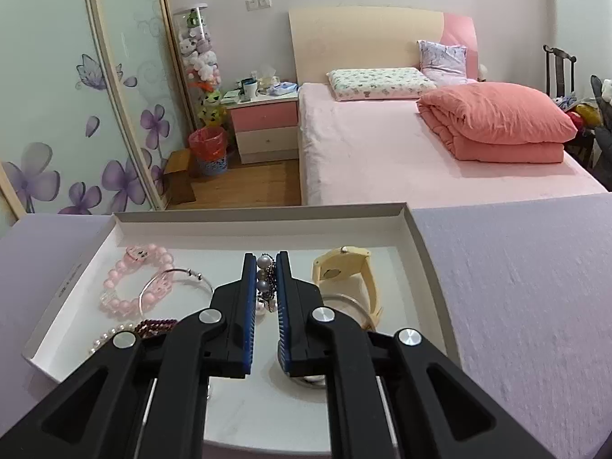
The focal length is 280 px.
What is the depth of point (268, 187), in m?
1.688
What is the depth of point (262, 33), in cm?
179.0
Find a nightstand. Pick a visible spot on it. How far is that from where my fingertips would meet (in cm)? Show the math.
Where the fingertips would meet: at (268, 268), depth ≈ 12.9 cm
Nightstand: at (265, 122), depth ≈ 180.2 cm
Forward = object depth − fingertip depth = 180.2 − 12.9 = 167.3 cm
Right of the fingertips ≈ -0.5 cm
Down from the fingertips ≈ -48.8 cm
Distance = √(forward² + right² + down²) = √(167.3² + (-0.5)² + (-48.8)²) = 174.3 cm
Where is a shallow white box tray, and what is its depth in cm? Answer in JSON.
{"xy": [262, 411], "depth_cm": 14.0}
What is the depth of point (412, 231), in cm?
22.4
